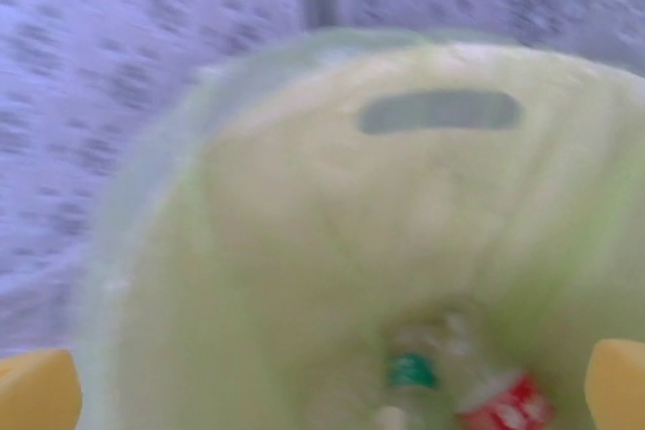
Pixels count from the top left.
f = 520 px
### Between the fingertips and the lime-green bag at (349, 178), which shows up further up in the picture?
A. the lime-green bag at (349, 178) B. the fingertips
A. the lime-green bag at (349, 178)

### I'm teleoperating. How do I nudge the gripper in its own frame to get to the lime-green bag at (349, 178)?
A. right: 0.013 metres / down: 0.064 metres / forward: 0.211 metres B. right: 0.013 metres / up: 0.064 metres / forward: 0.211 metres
A. right: 0.013 metres / down: 0.064 metres / forward: 0.211 metres

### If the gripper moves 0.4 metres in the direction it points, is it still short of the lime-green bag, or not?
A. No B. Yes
A. No

